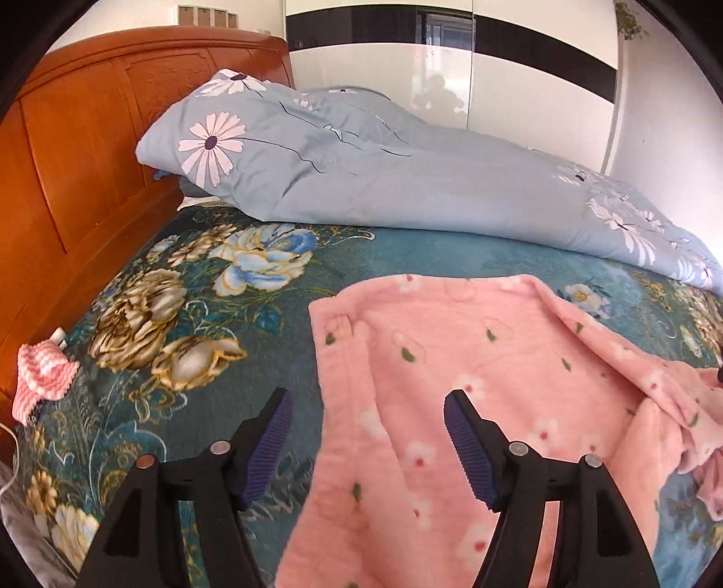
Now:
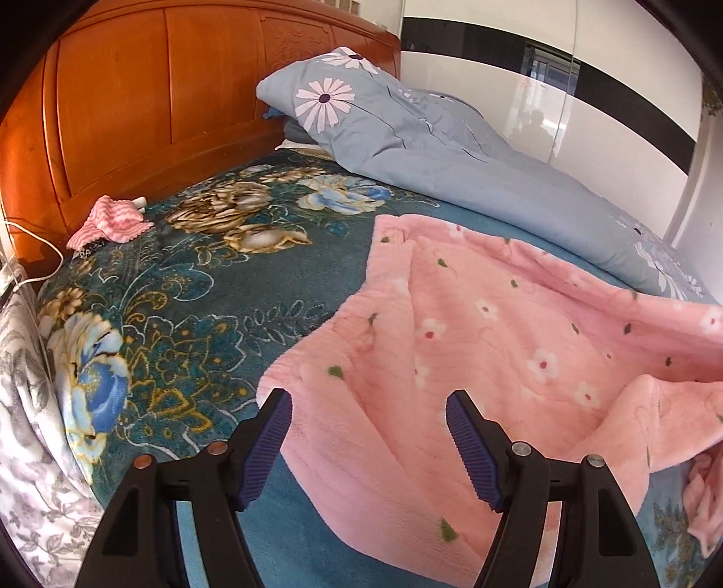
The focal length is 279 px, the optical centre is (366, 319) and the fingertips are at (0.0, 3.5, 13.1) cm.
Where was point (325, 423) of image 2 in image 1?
out of view
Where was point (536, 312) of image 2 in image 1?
[523, 367]
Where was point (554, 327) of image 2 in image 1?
[546, 379]
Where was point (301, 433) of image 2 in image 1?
out of view
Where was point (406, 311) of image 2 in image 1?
[389, 460]
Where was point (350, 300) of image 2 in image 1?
[321, 461]
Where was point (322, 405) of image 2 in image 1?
out of view
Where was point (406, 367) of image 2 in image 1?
[408, 525]
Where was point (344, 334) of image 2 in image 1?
[333, 517]
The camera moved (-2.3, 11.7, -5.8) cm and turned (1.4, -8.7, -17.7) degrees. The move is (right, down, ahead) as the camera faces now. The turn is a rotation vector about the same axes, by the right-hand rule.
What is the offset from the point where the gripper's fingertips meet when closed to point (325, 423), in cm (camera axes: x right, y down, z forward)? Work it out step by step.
Match in image 1: out of view, so can't triangulate
Depth by eye ≈ 14.3 cm
Right of the camera ≈ -2.2 cm
Down from the camera ≈ 5.7 cm
From the fingertips = (right, down, depth) - fingertips = (-2.2, 5.7, 14.3) - (0.0, 3.5, 13.1) = (-2.2, 2.2, 1.2) cm
Between the fingers? no
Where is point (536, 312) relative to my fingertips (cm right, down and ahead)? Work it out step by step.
Match in image 1: (523, 367)
Lens distortion: too large to triangulate
Depth by eye ≈ 28.2 cm
Right of the camera ≈ 19.9 cm
Down from the camera ≈ -0.7 cm
From the fingertips = (right, down, depth) - fingertips = (19.9, -0.7, 28.2) - (0.0, 3.5, 13.1) = (19.9, -4.2, 15.1) cm
Between the fingers? no
